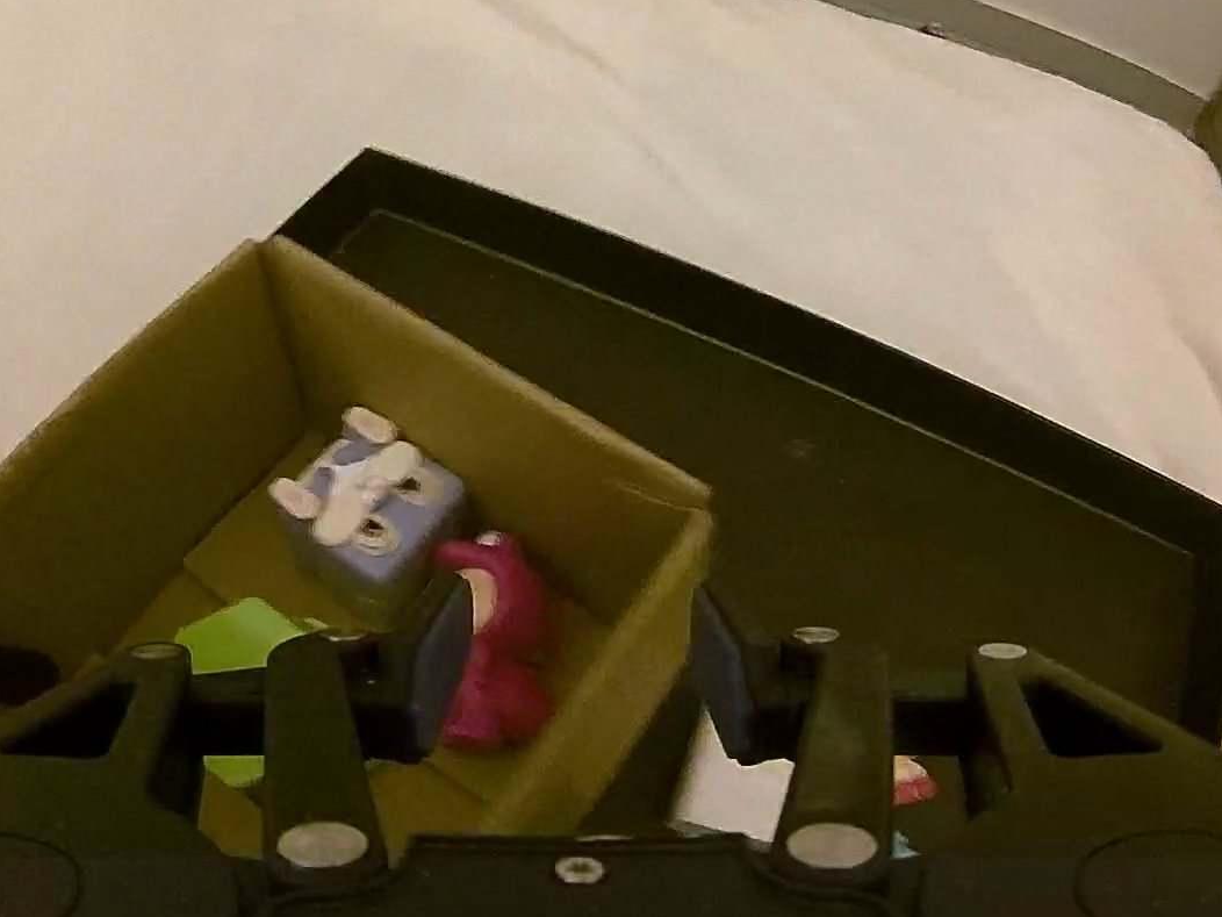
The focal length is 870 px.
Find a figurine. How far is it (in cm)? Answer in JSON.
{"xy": [504, 639], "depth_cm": 24.4}
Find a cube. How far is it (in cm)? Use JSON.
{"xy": [376, 523], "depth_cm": 25.2}
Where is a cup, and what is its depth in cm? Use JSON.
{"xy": [243, 633], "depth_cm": 21.7}
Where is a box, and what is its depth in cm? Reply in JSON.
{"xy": [92, 459], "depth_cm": 22.3}
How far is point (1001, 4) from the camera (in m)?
1.270
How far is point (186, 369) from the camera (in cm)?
24.3
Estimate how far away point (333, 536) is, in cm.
24.6
